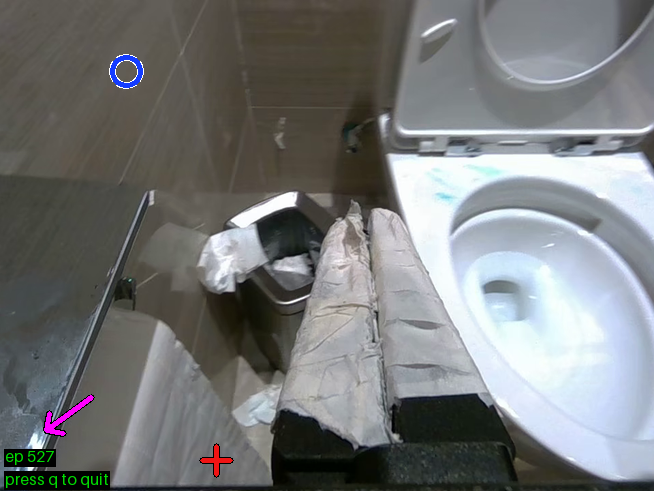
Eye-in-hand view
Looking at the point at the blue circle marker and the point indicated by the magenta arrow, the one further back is the point at the blue circle marker.
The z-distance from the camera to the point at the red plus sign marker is 15 in.
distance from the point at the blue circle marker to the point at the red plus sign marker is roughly 15 in
